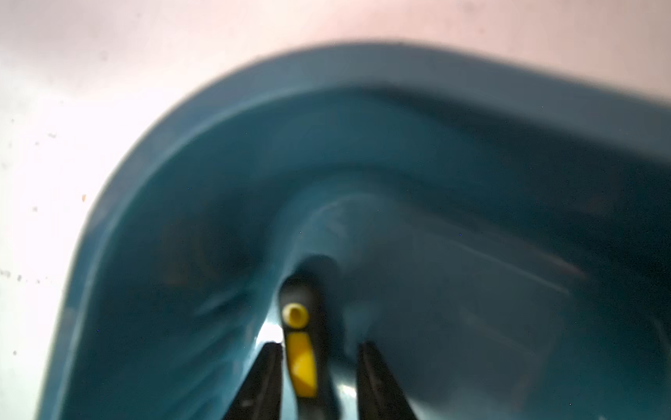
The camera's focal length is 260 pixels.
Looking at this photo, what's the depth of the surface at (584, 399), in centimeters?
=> That's 8.9 centimeters.
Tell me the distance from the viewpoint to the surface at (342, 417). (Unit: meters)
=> Its depth is about 0.104 meters.
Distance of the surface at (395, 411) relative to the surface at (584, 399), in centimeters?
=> Roughly 7.3 centimeters in a straight line.
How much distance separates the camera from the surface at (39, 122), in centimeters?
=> About 12.4 centimeters.
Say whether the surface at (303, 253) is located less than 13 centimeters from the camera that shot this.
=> yes
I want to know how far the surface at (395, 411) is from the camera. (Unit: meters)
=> I'd estimate 0.063 meters.
